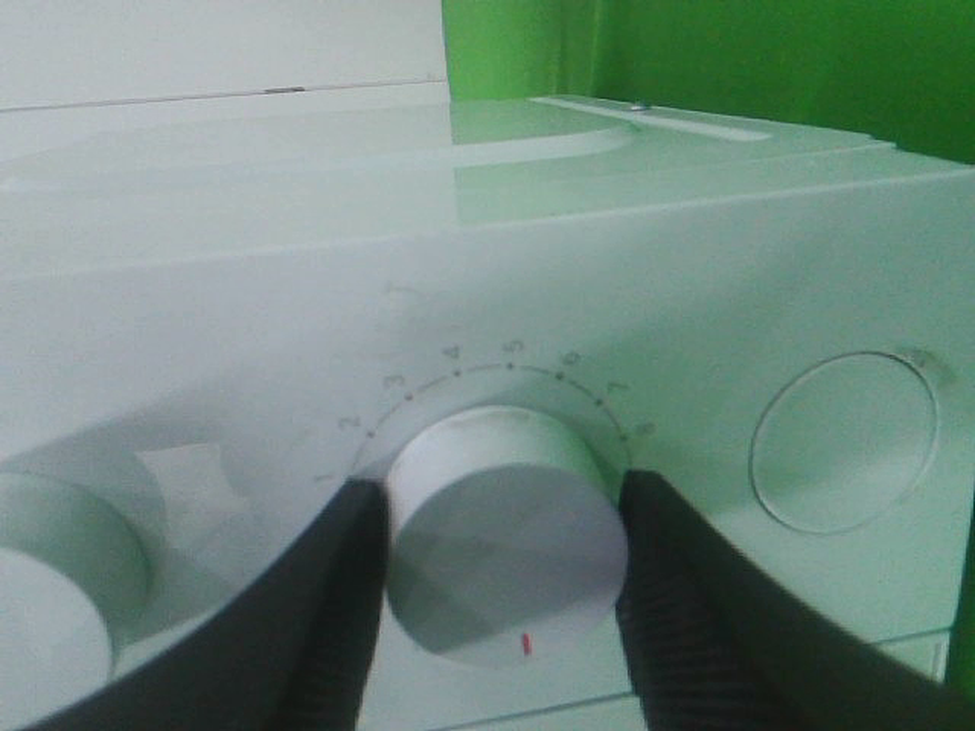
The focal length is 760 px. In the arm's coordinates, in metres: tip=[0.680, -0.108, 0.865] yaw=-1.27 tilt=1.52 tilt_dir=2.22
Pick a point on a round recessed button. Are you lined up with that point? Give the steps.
Round recessed button: at (844, 443)
Where the gripper would land, going straight down: (488, 536)
Error right in the image ~ -0.013 m, after correcting for the viewing angle (in raw pixels, the point is right of the landing spot)
Error up in the image ~ 0.003 m
Image right, in the arm's axes = (cos(yaw), sin(yaw)) = (cos(-1.27), sin(-1.27)) = (0.296, -0.955)
Image up, in the arm's axes = (-sin(yaw), cos(yaw)) = (0.955, 0.296)
Move = error right * image right + error up * image up = -0.013 * (0.296, -0.955) + 0.003 * (0.955, 0.296) = (-0.001, 0.013) m
Target = tip + move = (0.680, -0.108) + (-0.001, 0.013) = (0.679, -0.095) m
Length of the move = sqrt((-0.001)**2 + 0.013**2) = 0.013 m
Lined up (within 0.02 m)? 0.013 < 0.02, so yes
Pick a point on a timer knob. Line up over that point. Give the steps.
Timer knob: at (495, 567)
Where the gripper would land, going straight down: (488, 536)
Error right in the image ~ 0.011 m
Error up in the image ~ 0.007 m, after correcting for the viewing angle (in raw pixels, the point is below the landing spot)
Image right, in the arm's axes = (cos(yaw), sin(yaw)) = (cos(-1.27), sin(-1.27)) = (0.296, -0.955)
Image up, in the arm's axes = (-sin(yaw), cos(yaw)) = (0.955, 0.296)
Move = error right * image right + error up * image up = 0.011 * (0.296, -0.955) + 0.007 * (0.955, 0.296) = (0.010, -0.008) m
Target = tip + move = (0.680, -0.108) + (0.010, -0.008) = (0.690, -0.116) m
Length of the move = sqrt(0.010**2 + (-0.008)**2) = 0.013 m
Lined up already (within 0.02 m)? 0.013 < 0.02, so yes
